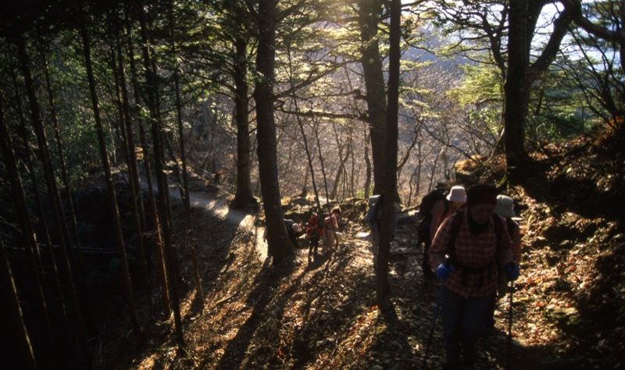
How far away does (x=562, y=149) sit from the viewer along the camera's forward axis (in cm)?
814

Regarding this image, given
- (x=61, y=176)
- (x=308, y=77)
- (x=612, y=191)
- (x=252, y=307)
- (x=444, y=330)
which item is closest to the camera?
(x=444, y=330)

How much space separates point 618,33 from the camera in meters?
6.21

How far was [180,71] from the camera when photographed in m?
7.39

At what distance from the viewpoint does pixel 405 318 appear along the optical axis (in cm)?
564

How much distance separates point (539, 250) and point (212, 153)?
29.8 m

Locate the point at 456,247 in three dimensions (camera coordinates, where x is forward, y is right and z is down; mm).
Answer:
(3531, 1378, 594)

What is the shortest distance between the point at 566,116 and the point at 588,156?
6.53 metres

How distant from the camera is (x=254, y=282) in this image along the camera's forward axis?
11086mm

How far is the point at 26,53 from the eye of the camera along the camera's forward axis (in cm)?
804

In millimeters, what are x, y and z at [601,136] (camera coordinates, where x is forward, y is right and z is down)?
(7016, 5500, -913)

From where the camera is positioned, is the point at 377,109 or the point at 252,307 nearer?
the point at 252,307

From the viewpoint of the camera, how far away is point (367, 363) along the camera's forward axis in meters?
4.89

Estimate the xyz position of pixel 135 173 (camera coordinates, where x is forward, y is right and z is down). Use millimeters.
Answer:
(11102, -5320, -341)

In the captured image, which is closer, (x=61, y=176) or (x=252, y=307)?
(x=252, y=307)

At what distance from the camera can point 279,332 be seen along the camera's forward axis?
24.1ft

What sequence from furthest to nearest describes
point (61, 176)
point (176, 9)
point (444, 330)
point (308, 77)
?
point (61, 176) > point (308, 77) > point (176, 9) > point (444, 330)

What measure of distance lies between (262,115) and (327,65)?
9.71 ft

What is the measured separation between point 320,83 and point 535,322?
10332 mm

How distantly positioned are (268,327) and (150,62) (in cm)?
591

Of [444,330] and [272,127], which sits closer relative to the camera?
[444,330]

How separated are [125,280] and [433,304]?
8.71 m

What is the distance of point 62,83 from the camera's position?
1177 cm
